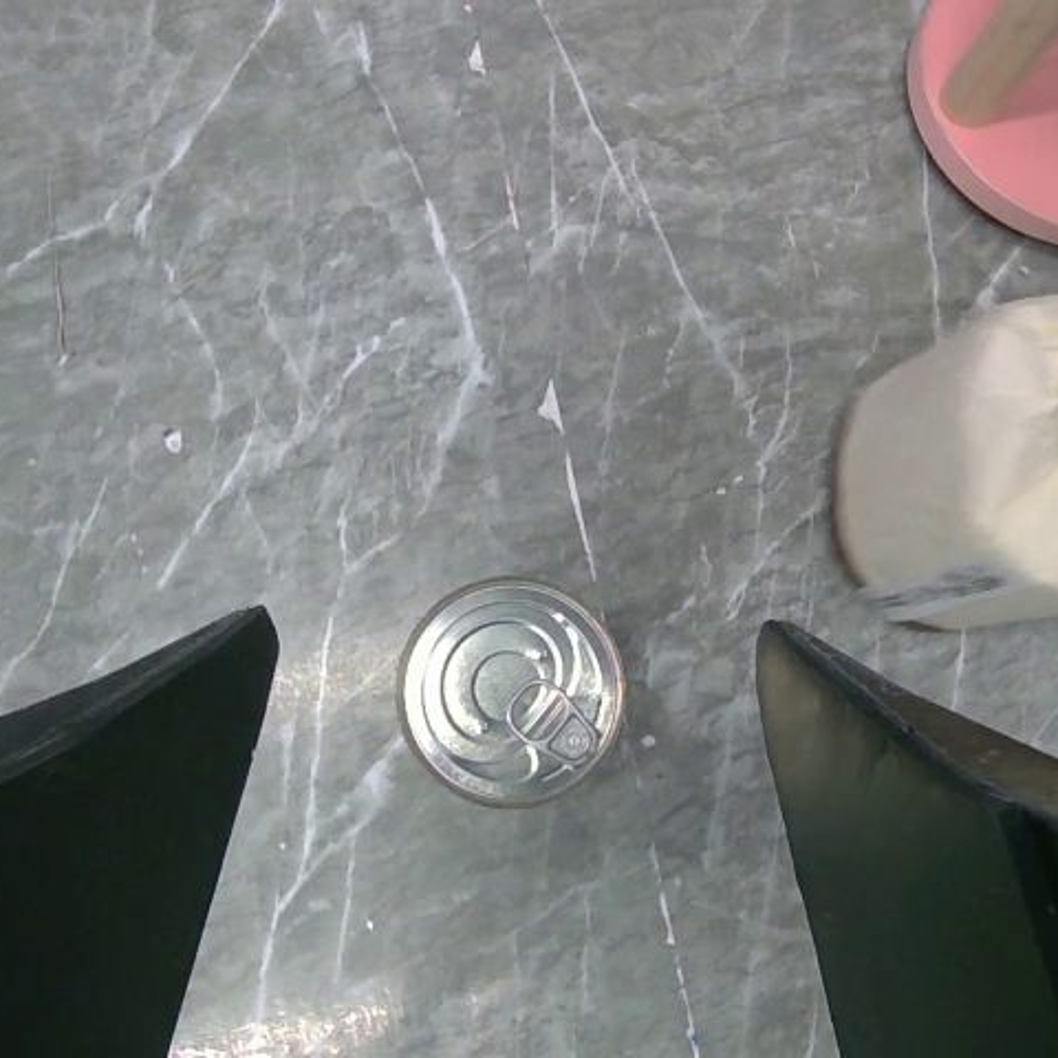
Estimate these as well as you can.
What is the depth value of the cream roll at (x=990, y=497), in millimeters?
In this image, the depth of the cream roll at (x=990, y=497) is roughly 297 mm.
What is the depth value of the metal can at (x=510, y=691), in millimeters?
In this image, the depth of the metal can at (x=510, y=691) is roughly 282 mm.
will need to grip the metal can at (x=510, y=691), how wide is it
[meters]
The span of the metal can at (x=510, y=691) from edge to edge is 0.073 m.
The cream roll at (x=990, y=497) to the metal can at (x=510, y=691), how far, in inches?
The Euclidean distance from the cream roll at (x=990, y=497) to the metal can at (x=510, y=691) measures 7.0 in.
